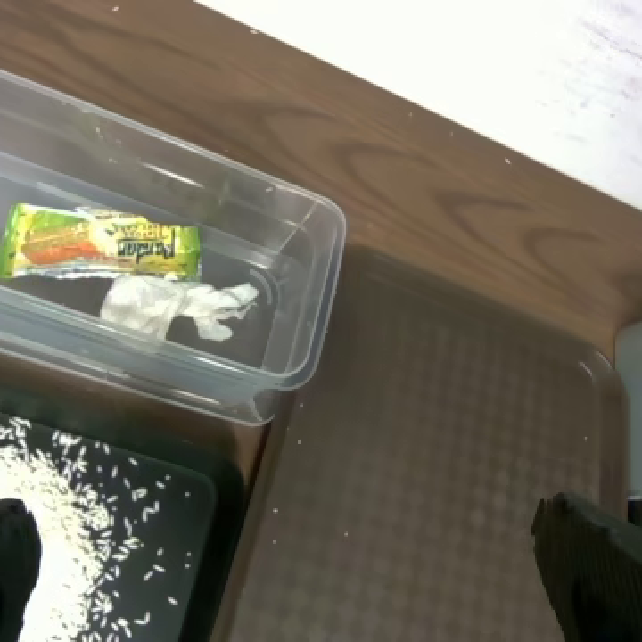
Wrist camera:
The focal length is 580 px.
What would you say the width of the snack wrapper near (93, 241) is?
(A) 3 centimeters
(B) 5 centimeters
(B)

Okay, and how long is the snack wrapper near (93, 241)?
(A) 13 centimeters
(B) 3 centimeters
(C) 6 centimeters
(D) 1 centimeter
(A)

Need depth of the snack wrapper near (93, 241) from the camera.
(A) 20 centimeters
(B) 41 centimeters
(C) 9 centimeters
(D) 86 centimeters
(B)

